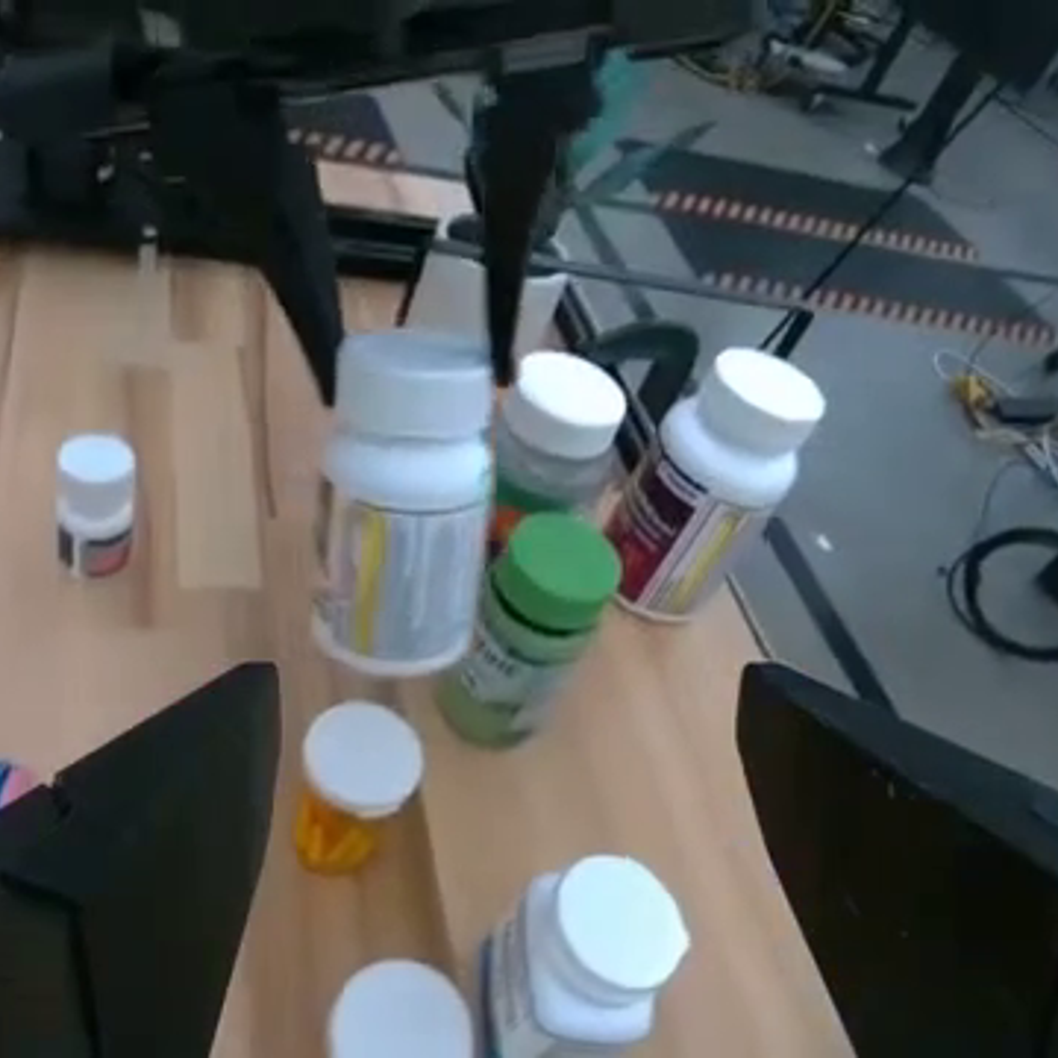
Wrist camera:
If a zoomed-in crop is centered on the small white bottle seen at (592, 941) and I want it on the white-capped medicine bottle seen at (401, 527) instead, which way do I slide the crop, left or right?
left
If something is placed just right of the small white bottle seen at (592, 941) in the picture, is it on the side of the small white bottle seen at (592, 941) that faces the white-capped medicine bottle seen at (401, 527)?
no
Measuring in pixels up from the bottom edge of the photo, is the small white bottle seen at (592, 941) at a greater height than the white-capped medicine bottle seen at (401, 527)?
no
